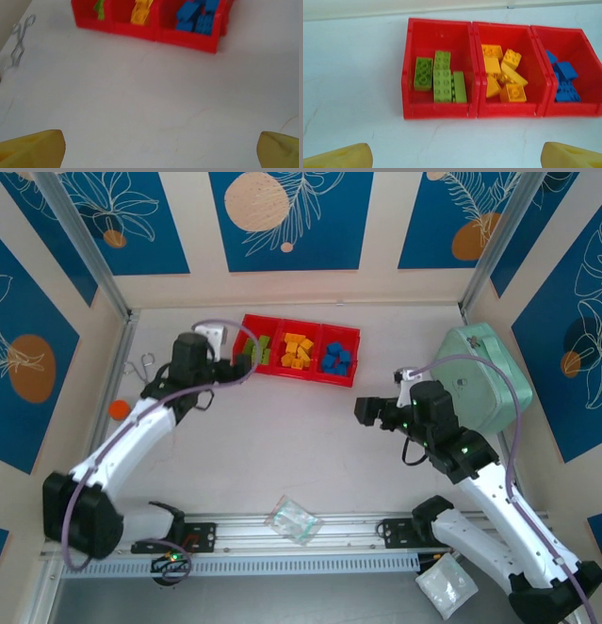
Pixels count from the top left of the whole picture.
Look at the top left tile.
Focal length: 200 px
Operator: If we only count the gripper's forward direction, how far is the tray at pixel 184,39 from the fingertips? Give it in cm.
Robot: Approx. 27 centimetres.
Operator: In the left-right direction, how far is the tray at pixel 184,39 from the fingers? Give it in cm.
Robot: Right by 4 centimetres.
